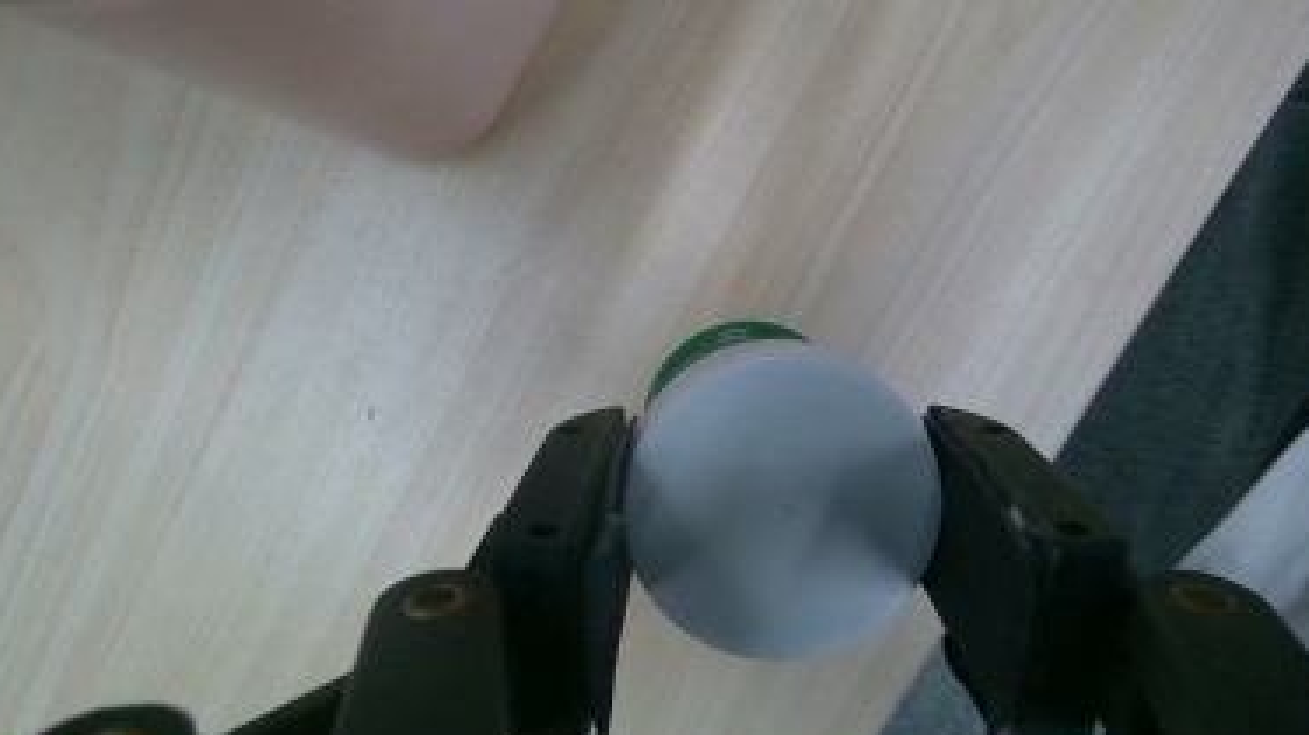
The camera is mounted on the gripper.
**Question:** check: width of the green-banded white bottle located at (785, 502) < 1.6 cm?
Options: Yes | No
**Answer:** No

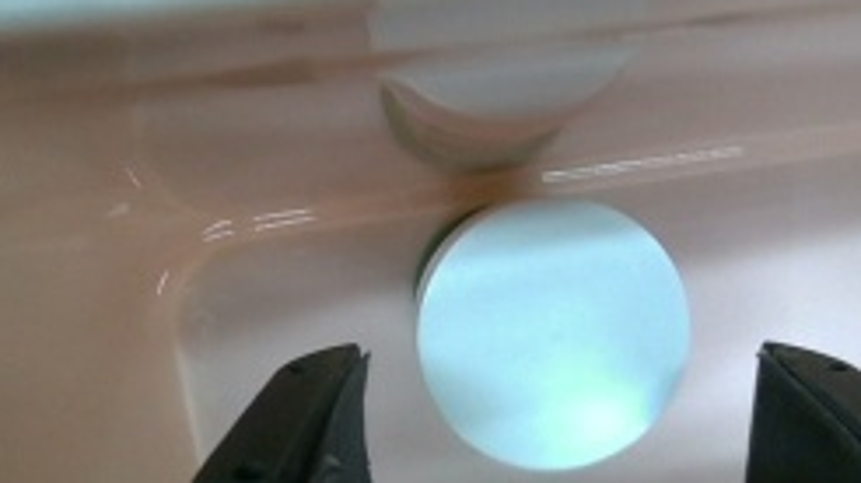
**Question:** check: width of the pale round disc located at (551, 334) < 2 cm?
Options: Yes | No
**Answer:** No

